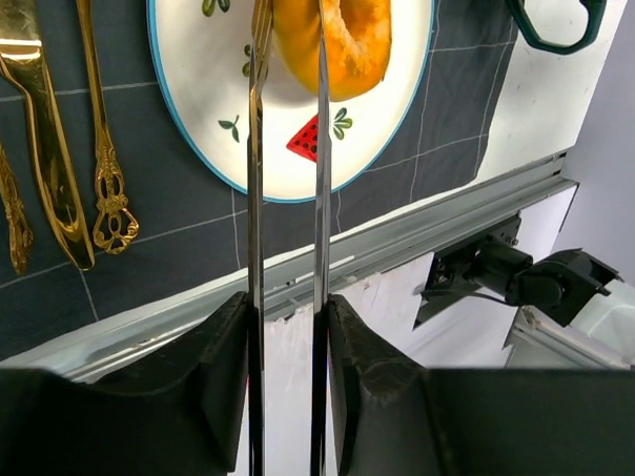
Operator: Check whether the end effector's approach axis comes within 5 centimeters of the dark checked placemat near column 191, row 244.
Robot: no
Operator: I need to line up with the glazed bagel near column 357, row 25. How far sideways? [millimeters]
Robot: right: 34 millimeters
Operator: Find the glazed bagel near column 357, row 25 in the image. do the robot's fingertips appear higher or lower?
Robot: lower
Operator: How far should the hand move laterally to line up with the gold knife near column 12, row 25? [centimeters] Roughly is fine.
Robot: left: 11 centimeters
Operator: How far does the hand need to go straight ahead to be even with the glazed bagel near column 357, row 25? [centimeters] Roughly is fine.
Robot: 16 centimeters
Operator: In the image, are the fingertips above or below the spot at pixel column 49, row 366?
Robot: above
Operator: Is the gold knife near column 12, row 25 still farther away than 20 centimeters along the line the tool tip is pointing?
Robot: no
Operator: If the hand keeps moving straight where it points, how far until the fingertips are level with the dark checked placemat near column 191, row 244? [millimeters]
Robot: 95 millimeters
